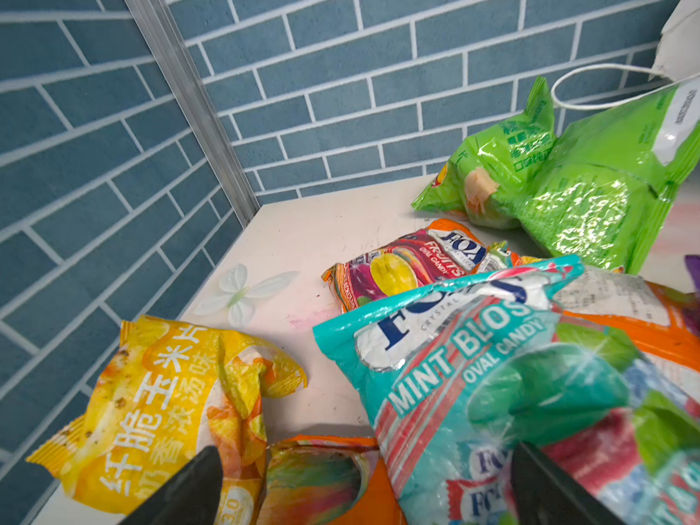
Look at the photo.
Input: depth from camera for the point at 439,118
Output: ~42 centimetres
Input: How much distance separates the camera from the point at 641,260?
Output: ~18 centimetres
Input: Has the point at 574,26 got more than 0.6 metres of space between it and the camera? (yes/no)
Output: No
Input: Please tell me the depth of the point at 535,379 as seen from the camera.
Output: ~9 centimetres
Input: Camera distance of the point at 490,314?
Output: ~11 centimetres
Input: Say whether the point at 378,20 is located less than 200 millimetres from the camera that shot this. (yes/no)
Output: No
